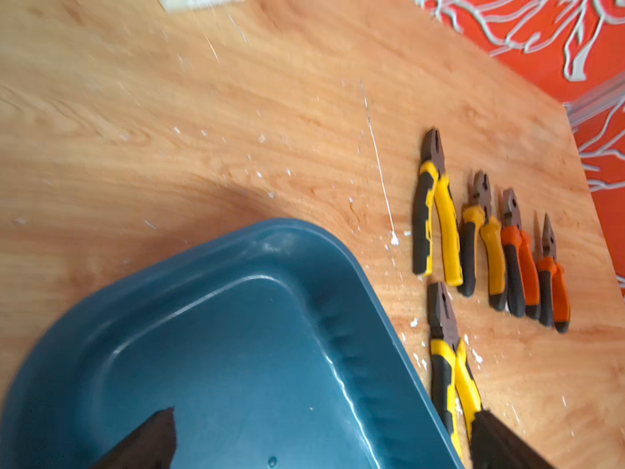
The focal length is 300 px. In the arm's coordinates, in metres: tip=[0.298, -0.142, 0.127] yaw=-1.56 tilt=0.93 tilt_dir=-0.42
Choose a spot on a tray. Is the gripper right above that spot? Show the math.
Tray: at (248, 333)
Going straight down, the gripper lands at: (233, 399)
Error right in the image: about 0.005 m
Error up in the image: about 0.037 m
Image right, in the arm's axes = (cos(yaw), sin(yaw)) = (cos(-1.56), sin(-1.56)) = (0.011, -1.000)
Image up, in the arm's axes = (-sin(yaw), cos(yaw)) = (1.000, 0.011)
Move = error right * image right + error up * image up = 0.005 * (0.011, -1.000) + 0.037 * (1.000, 0.011) = (0.037, -0.005) m
Target = tip + move = (0.298, -0.142) + (0.037, -0.005) = (0.335, -0.147) m
Distance to move = sqrt(0.037^2 + (-0.005)^2) = 0.037 m
Lined up (within 0.02 m)? 0.037 >= 0.02, so no
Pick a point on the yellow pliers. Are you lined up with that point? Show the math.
Yellow pliers: at (453, 383)
Going straight down, the gripper lands at: (233, 399)
Error right in the image: about 0.191 m
Error up in the image: about 0.006 m
Image right, in the arm's axes = (cos(yaw), sin(yaw)) = (cos(-1.56), sin(-1.56)) = (0.011, -1.000)
Image up, in the arm's axes = (-sin(yaw), cos(yaw)) = (1.000, 0.011)
Move = error right * image right + error up * image up = 0.191 * (0.011, -1.000) + 0.006 * (1.000, 0.011) = (0.008, -0.191) m
Target = tip + move = (0.298, -0.142) + (0.008, -0.191) = (0.306, -0.333) m
Distance to move = sqrt(0.008^2 + (-0.191)^2) = 0.191 m
Lined up (within 0.02 m)? 0.191 >= 0.02, so no
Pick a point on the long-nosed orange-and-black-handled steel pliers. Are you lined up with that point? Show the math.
Long-nosed orange-and-black-handled steel pliers: at (550, 272)
Going straight down, the gripper lands at: (233, 399)
Error right in the image: about 0.399 m
Error up in the image: about 0.130 m
Image right, in the arm's axes = (cos(yaw), sin(yaw)) = (cos(-1.56), sin(-1.56)) = (0.011, -1.000)
Image up, in the arm's axes = (-sin(yaw), cos(yaw)) = (1.000, 0.011)
Move = error right * image right + error up * image up = 0.399 * (0.011, -1.000) + 0.130 * (1.000, 0.011) = (0.134, -0.398) m
Target = tip + move = (0.298, -0.142) + (0.134, -0.398) = (0.432, -0.540) m
Distance to move = sqrt(0.134^2 + (-0.398)^2) = 0.420 m
Lined up (within 0.02 m)? 0.420 >= 0.02, so no
